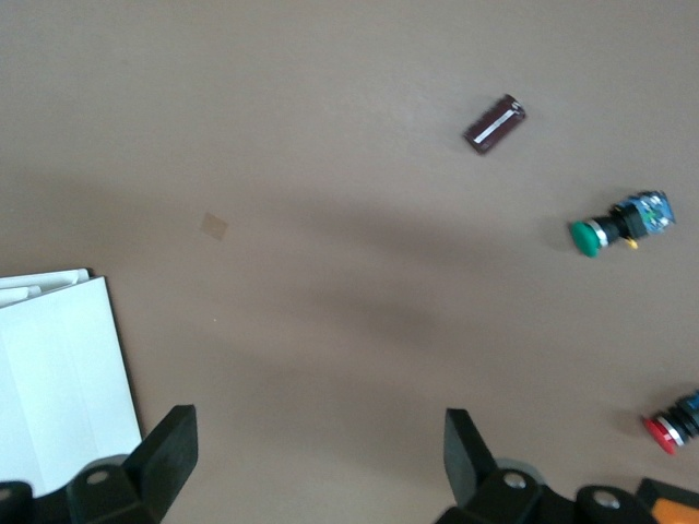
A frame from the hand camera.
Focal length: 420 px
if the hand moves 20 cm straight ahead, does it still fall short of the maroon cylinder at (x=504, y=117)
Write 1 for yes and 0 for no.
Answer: 1
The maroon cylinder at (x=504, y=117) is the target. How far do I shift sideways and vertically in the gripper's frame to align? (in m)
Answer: 0.152 m to the right, 0.167 m up
